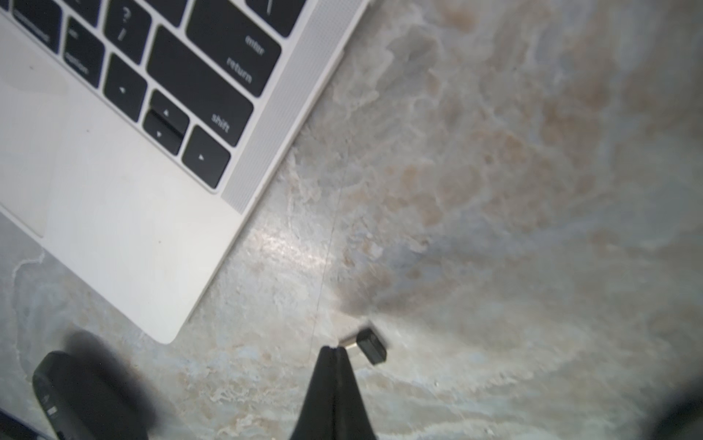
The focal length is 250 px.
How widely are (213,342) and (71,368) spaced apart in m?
0.10

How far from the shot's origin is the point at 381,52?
7.8 centimetres

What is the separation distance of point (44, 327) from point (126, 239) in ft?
0.43

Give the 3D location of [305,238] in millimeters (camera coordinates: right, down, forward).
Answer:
(-13, 7, 105)

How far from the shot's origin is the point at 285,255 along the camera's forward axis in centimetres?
11.0

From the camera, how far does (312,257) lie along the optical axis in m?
0.11

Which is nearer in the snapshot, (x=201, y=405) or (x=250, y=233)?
(x=250, y=233)

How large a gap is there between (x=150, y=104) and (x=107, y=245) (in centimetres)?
7.4

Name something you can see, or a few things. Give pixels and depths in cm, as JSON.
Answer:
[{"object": "slim silver laptop", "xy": [114, 198], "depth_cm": 11.3}, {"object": "black oval mouse", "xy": [83, 396], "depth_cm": 15.0}, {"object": "tiny dark wireless mouse receiver", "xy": [366, 345], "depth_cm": 11.1}]

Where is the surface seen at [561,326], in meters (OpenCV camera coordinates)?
(0.086, 0.038, 0.094)

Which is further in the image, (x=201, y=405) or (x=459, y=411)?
(x=201, y=405)

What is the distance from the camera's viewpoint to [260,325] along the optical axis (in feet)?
0.42

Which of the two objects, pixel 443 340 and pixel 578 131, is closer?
pixel 578 131

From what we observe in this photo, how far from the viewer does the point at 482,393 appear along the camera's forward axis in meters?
0.11

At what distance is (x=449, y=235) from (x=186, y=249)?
0.365ft

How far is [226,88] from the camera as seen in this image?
0.09 meters

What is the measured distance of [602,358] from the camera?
0.10 metres

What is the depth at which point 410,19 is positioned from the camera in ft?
0.24
